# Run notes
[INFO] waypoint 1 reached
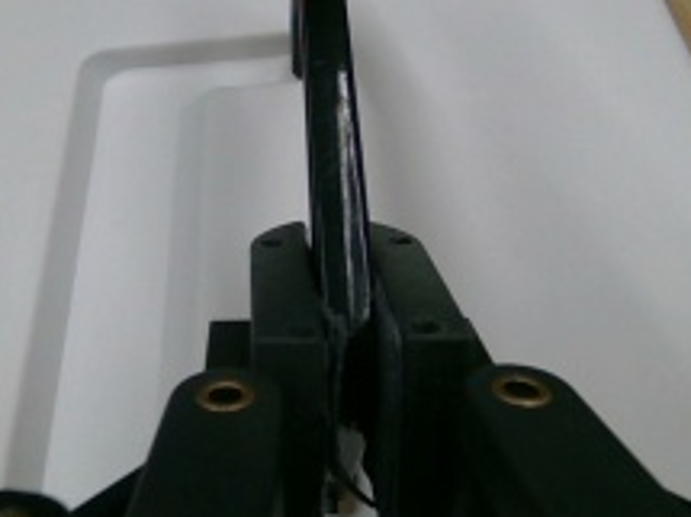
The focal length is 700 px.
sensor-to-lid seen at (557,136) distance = 0.165 metres
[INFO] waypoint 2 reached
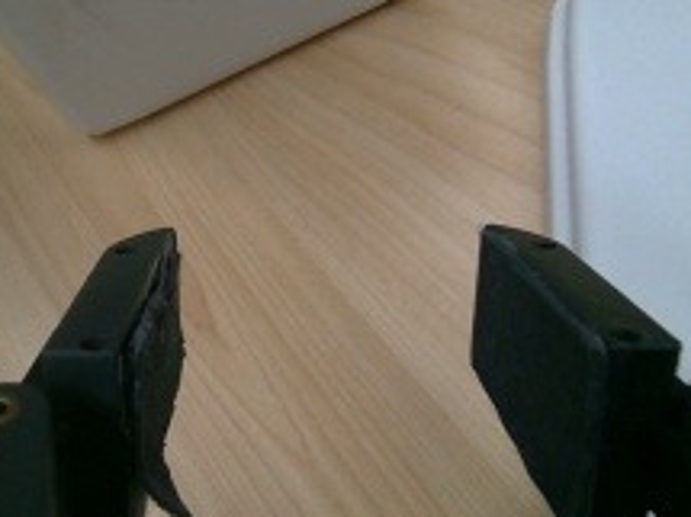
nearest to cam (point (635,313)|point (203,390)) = Point (635,313)
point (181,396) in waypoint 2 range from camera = 0.209 metres
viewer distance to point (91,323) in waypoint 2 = 0.075 metres
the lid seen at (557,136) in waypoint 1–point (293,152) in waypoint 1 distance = 0.061 metres
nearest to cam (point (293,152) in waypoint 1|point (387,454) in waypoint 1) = Point (387,454) in waypoint 1
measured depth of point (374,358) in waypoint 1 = 0.084 metres
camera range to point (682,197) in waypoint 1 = 0.148 metres
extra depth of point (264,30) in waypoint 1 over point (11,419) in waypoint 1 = 0.066 metres
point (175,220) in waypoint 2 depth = 0.240 metres
